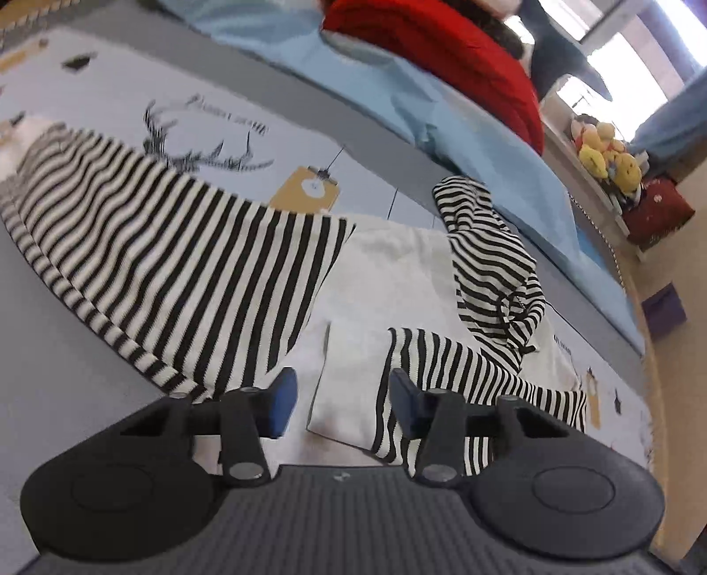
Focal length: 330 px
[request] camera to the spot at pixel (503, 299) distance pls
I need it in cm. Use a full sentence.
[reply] The range from the camera to the spot at pixel (503, 299) is 37.6 centimeters.
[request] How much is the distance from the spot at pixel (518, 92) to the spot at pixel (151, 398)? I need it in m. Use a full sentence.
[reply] Measured point to point, the spot at pixel (518, 92) and the spot at pixel (151, 398) are 0.785 meters apart.
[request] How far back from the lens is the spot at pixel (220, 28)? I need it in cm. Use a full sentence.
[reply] The range from the camera to the spot at pixel (220, 28) is 47.0 centimeters.
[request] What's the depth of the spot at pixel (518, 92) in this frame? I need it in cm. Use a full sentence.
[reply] In camera coordinates, the spot at pixel (518, 92) has a depth of 53.0 centimeters.
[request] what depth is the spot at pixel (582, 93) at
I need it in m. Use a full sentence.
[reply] The spot at pixel (582, 93) has a depth from the camera of 1.372 meters.
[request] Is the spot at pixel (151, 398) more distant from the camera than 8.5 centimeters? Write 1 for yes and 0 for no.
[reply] 1
